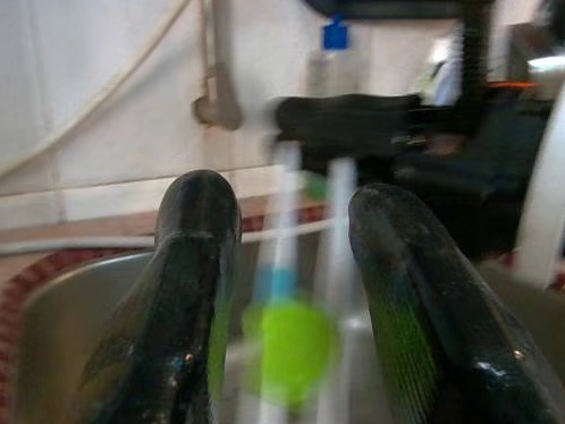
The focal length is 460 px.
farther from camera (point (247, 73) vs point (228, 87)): point (247, 73)
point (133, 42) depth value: 44.6 cm
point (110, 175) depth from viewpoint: 47.3 cm
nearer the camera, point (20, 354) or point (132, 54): point (20, 354)
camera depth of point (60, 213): 46.0 cm
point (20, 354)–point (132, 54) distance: 29.6 cm
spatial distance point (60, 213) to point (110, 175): 6.3 cm
